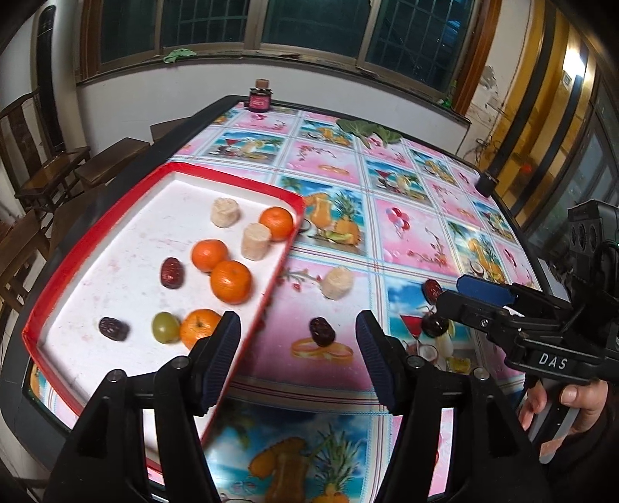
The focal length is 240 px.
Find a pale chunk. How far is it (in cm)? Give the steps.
Location: (337, 283)
Opposite edges: (325, 296), (349, 270)
Size in pixels = √((349 - 325)² + (296 - 270)²) = 35 px
Physical size ≈ 3.3 cm
Depth = focal length · physical size / size in pixels = 240 · 3.3 / 35 = 22.6 cm
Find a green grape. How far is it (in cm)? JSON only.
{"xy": [165, 327], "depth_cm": 15.5}
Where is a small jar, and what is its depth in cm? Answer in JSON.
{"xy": [260, 97], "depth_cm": 50.4}
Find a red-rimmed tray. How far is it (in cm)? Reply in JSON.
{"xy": [139, 238], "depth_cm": 22.5}
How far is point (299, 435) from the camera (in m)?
0.14
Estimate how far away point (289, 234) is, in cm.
24.6
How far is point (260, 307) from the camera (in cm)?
17.8
